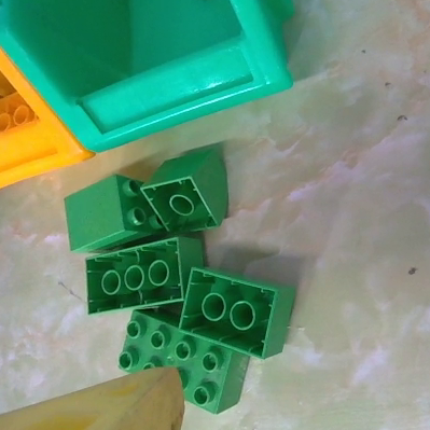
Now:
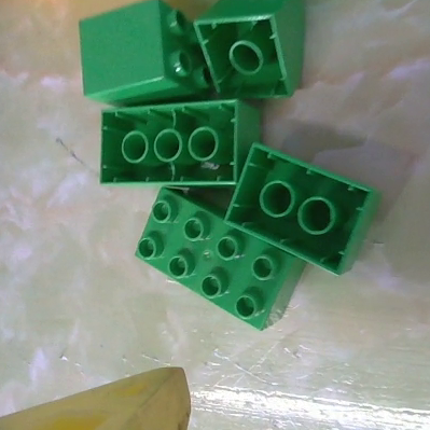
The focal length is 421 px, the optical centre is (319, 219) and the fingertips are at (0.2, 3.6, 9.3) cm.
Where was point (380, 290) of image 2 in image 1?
[308, 365]
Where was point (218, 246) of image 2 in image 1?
[176, 350]
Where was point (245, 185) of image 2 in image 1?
[189, 300]
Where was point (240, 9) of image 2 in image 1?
[172, 172]
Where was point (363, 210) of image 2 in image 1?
[272, 306]
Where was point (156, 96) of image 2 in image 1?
[124, 241]
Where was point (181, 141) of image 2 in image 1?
[143, 273]
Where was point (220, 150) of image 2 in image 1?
[171, 275]
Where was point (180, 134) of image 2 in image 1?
[142, 267]
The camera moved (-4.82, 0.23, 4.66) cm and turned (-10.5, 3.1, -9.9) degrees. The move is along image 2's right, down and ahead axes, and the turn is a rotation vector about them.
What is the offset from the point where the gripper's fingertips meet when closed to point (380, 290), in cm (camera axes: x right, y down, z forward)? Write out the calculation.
In image 1: (308, 365)
Lens distortion: small
Corrected for the turn = (308, 365) rotated by (10.5, -3.1, 9.9) degrees = (269, 278)
Parallax in x = 269 - 380 = -111 px
Pixels from centre = 269 - 319 = -50 px
Depth = (focal length × move right - pixels from centre × move ahead) / parallax = (421 × (-4.82) - (-50) × 4.66) / (-111) = (-2029.22 - (-233)) / (-111) = -1796.22 / (-111) = 16.2 cm
Right of the camera = (x - centre x) × depth / focal length = (380 - 319) × 16.2 / 421 = 2.3 cm
Down from the camera = (y - centre y) × depth / focal length = (290 - 219) × 16.2 / 421 = 2.7 cm
From the fingertips = (right, down, depth) - fingertips = (2.3, 2.7, 16.2) - (0.2, 3.6, 9.3) = (2.1, -0.9, 6.9) cm
Between the fingers? no
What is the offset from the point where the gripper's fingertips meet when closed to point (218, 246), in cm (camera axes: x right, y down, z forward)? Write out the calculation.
In image 1: (176, 350)
Lens distortion: small
Corrected for the turn = (176, 350) rotated by (10.5, -3.1, 9.9) degrees = (142, 244)
Parallax in x = 142 - 218 = -76 px
Pixels from centre = 142 - 319 = -177 px
Depth = (focal length × move right - pixels from centre × move ahead) / parallax = (421 × (-4.82) - (-177) × 4.66) / (-76) = (-2029.22 - (-824.82)) / (-76) = -1204.4 / (-76) = 15.8 cm
Right of the camera = (x - centre x) × depth / focal length = (218 - 319) × 15.8 / 421 = -3.8 cm
Down from the camera = (y - centre y) × depth / focal length = (246 - 219) × 15.8 / 421 = 1.0 cm
From the fingertips = (right, down, depth) - fingertips = (-3.8, 1.0, 15.8) - (0.2, 3.6, 9.3) = (-4.0, -2.6, 6.5) cm
Between the fingers? no
